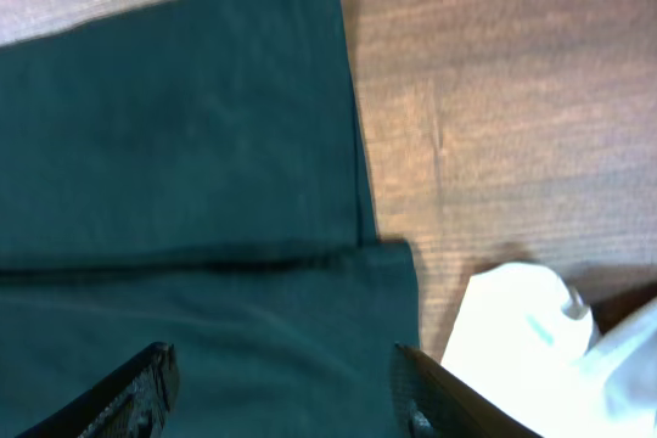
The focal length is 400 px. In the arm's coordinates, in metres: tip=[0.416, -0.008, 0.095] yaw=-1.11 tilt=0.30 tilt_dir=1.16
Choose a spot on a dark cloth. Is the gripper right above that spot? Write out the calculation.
Dark cloth: pixel (282, 333)
Going straight down, the gripper lands at: (326, 246)
Offset right in the picture ≈ -0.021 m
Offset up in the picture ≈ -0.050 m
Picture right, in the arm's axes = (cos(yaw), sin(yaw)) = (cos(-1.11), sin(-1.11)) = (0.445, -0.896)
Picture up, in the arm's axes = (-sin(yaw), cos(yaw)) = (0.896, 0.445)
Move = offset right × picture right + offset up × picture up = -0.021 × (0.445, -0.896) + (-0.050) × (0.896, 0.445) = (-0.054, -0.003) m
New position = tip + move = (0.416, -0.008) + (-0.054, -0.003) = (0.362, -0.011) m
Distance to move = √((-0.054)² + (-0.003)²) = 0.054 m
Lined up (within 0.02 m)? 0.054 ≥ 0.02, so no
